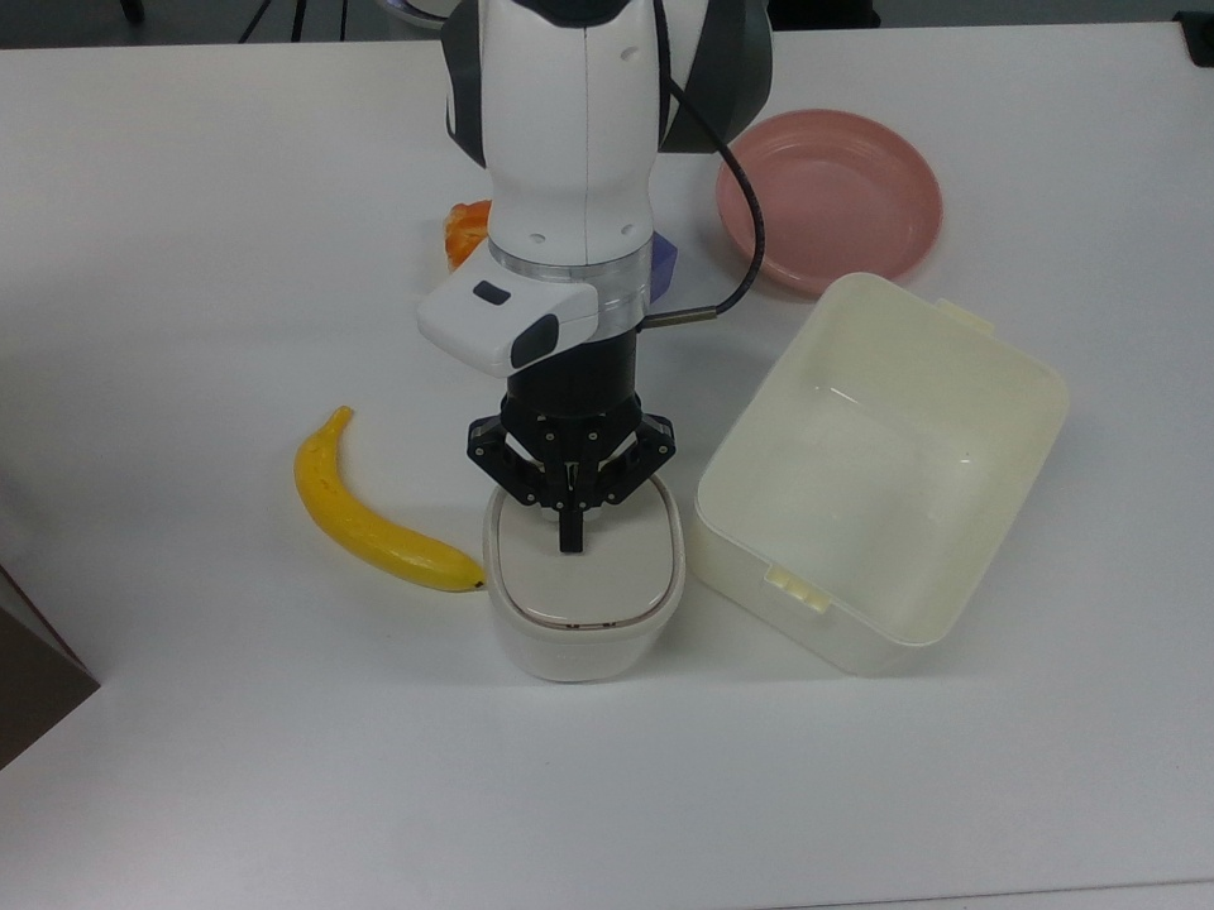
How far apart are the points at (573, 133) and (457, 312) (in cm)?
10.8
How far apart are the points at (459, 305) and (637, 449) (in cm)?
16.4
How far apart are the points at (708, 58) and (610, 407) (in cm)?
19.4
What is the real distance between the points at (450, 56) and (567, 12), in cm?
10.8
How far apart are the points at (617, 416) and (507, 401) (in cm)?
6.5
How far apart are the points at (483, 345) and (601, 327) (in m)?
0.07
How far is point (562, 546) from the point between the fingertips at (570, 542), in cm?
1.4
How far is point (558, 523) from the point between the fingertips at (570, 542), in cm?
2.5
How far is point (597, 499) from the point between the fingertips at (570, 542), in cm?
4.7
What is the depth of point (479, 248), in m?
0.60
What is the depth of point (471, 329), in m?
0.56
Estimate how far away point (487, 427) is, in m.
0.68
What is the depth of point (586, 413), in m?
0.63
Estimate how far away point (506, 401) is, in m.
0.68
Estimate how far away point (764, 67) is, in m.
0.61
